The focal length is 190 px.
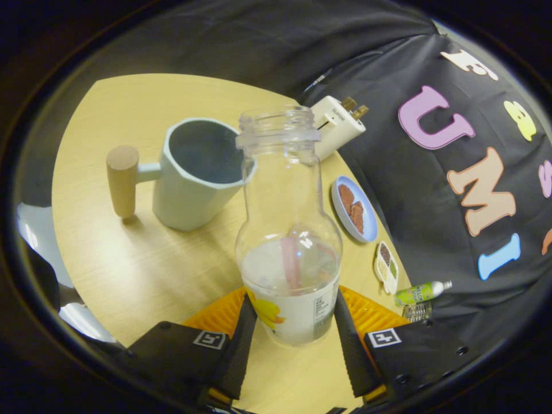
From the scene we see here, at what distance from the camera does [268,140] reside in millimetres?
81

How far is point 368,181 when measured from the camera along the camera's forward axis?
0.810 metres

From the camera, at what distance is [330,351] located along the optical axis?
0.214 meters

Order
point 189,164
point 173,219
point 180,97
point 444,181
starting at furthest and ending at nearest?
point 444,181 → point 180,97 → point 189,164 → point 173,219

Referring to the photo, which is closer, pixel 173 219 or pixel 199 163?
pixel 173 219

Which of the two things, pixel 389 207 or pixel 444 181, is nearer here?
pixel 444 181

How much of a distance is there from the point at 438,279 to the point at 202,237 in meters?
0.989

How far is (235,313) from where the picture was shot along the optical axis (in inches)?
3.92

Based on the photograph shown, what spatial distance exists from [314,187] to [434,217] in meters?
0.824

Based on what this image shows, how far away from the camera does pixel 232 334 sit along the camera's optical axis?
7.5cm

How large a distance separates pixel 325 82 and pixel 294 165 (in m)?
1.087

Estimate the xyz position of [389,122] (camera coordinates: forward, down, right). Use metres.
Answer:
(0.653, -0.452, 0.495)

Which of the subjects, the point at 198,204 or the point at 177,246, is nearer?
the point at 198,204

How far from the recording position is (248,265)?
0.096 m

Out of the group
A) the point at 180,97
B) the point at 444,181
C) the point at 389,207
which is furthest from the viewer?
the point at 389,207

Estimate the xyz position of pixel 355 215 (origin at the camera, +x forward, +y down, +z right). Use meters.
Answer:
(0.445, 0.023, 0.199)

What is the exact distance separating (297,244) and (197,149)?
175 mm

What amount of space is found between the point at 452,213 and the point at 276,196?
0.851 meters

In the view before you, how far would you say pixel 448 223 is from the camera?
54.2 cm

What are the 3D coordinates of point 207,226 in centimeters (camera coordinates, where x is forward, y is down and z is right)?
(23.0, 2.8, -8.8)

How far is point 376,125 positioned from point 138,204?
0.920 meters

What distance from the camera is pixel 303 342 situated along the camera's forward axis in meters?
0.107

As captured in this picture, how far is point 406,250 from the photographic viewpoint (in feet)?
2.316
